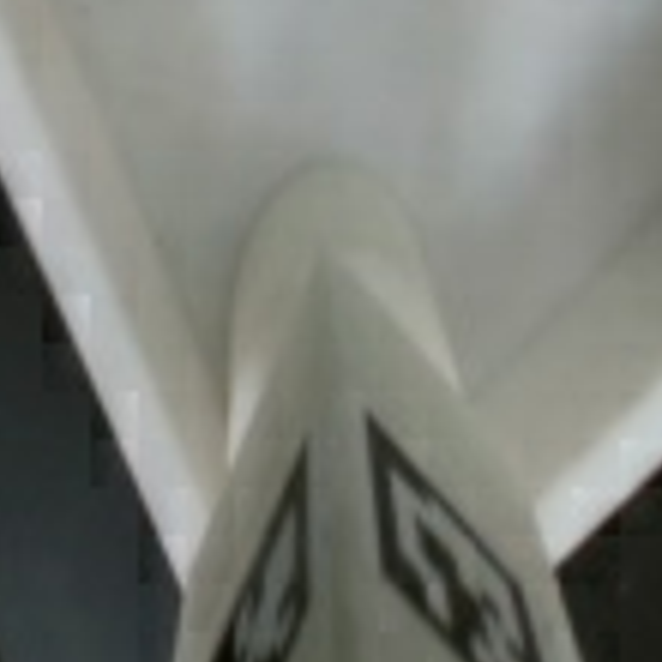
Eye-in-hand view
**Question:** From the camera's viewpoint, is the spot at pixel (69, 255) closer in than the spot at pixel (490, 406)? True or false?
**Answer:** true

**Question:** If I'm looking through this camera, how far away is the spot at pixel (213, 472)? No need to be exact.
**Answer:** 140 mm

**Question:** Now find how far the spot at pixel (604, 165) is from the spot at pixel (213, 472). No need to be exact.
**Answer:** 69 mm

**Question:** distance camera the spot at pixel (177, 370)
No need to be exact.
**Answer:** 141 mm

